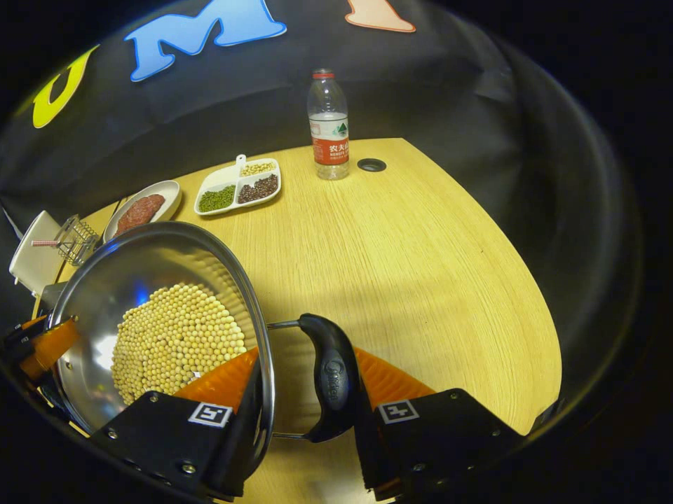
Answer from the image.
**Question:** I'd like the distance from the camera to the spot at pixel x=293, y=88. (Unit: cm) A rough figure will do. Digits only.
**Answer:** 34

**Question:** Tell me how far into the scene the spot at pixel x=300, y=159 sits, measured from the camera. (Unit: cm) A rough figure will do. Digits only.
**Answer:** 43

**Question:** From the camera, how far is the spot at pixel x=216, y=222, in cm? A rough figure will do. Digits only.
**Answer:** 32

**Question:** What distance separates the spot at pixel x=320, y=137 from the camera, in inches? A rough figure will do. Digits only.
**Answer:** 12

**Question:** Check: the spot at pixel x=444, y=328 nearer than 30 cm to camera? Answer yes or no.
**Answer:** yes

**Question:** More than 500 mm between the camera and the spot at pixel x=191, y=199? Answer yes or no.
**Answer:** no

